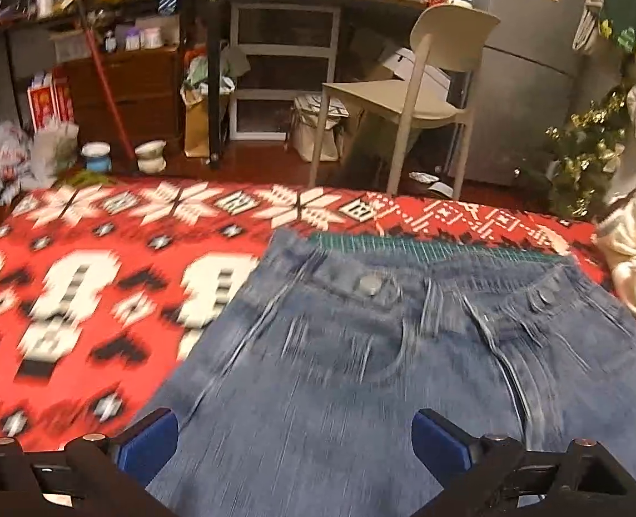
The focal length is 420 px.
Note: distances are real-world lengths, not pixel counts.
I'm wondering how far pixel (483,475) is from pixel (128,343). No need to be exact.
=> 256 millimetres
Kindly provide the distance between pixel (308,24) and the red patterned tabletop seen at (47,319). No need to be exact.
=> 1708 millimetres
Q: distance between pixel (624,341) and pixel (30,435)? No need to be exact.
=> 482 millimetres
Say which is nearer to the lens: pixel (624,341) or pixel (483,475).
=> Pixel (483,475)
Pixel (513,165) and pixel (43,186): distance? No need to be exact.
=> 1983 millimetres
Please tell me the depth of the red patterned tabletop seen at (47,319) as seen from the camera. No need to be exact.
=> 270 millimetres
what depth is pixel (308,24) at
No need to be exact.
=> 1595 millimetres
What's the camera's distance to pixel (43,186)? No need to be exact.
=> 1429 millimetres
